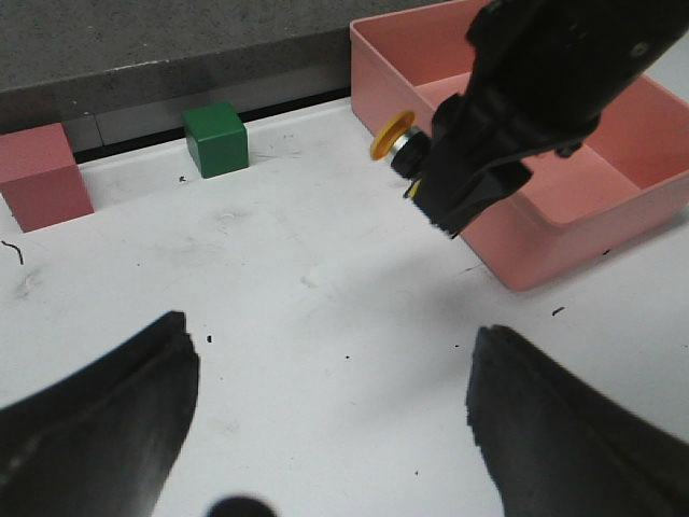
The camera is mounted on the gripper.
pixel (x=470, y=459) depth (from camera)	36.5 centimeters
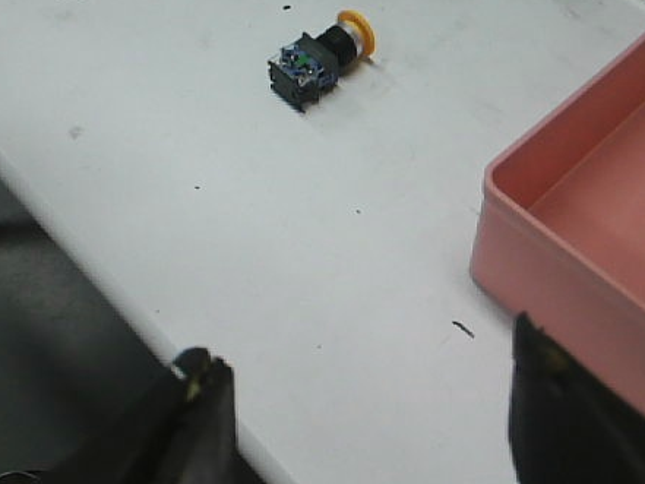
pixel (x=619, y=310) depth (from camera)	34.7 centimeters
